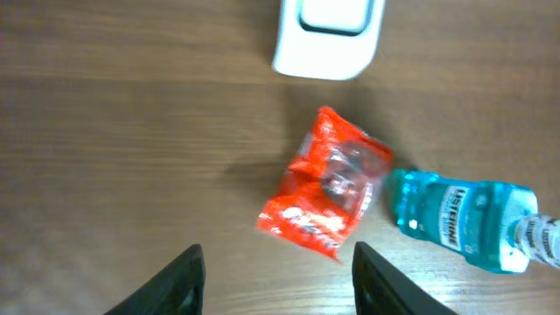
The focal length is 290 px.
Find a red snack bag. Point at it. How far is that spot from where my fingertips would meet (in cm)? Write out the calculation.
Where the fingertips would meet: at (278, 258), depth ≈ 9.5 cm
Red snack bag: at (337, 171), depth ≈ 28.7 cm
Forward = object depth − fingertip depth = 28.7 − 9.5 = 19.2 cm
Right of the fingertips ≈ 5.8 cm
Down from the fingertips ≈ -2.1 cm
Straight-line distance = √(forward² + right² + down²) = √(19.2² + 5.8² + (-2.1)²) = 20.2 cm
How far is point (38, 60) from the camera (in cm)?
27.9
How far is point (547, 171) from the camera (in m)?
0.379
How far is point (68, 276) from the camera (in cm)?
28.4
